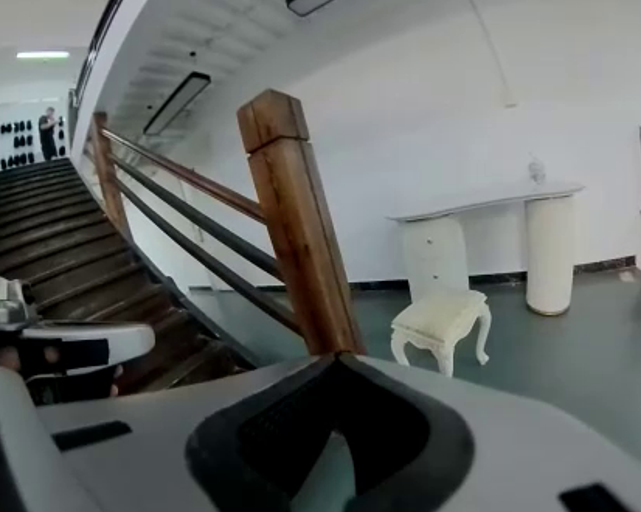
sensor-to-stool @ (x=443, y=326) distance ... 74.8 cm
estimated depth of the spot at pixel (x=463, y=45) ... 104.5 cm
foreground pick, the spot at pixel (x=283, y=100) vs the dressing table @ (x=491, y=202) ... The spot at pixel (x=283, y=100)
